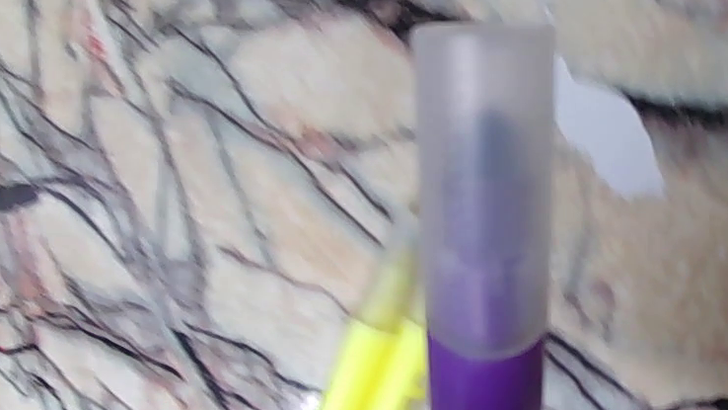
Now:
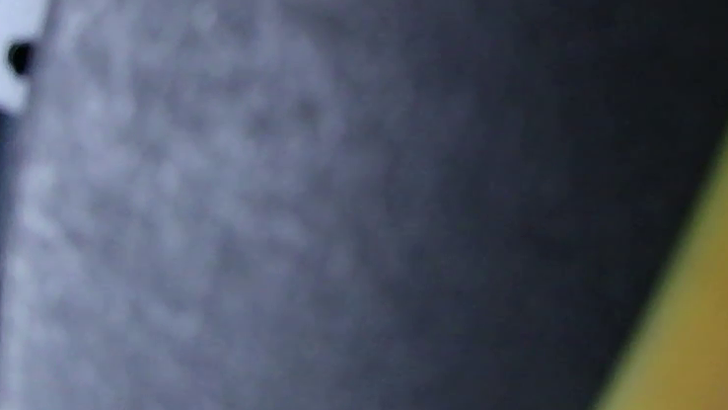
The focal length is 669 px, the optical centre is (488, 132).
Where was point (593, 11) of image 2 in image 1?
out of view
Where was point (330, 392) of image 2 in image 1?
out of view
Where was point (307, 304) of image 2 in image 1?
out of view
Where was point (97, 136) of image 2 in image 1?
out of view
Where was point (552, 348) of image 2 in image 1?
out of view
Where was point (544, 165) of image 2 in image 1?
out of view
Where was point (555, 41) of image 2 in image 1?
out of view
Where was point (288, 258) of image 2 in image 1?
out of view
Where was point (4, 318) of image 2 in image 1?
out of view
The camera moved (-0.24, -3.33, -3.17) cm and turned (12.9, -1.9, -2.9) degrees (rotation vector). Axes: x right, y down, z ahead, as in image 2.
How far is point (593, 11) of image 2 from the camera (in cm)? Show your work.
Same point in image 1: out of view, so can't triangulate
Depth ≈ 2.3 cm
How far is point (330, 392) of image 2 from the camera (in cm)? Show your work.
Same point in image 1: out of view, so can't triangulate
Depth ≈ 2.6 cm
